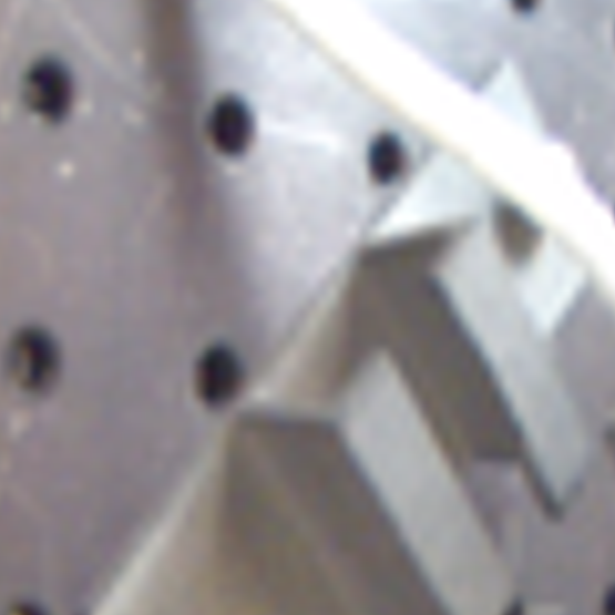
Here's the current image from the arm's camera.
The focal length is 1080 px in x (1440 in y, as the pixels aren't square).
The fixture near 404,445 is at a depth of 0.117 metres.
In the depth comparison of the point at 445,15 and the point at 56,189, the closer one is the point at 56,189.
In this image, the depth of the point at 271,15 is roughly 0.141 metres.
The estimated distance from the point at 128,281 to the fixture near 404,445 is 0.037 metres.
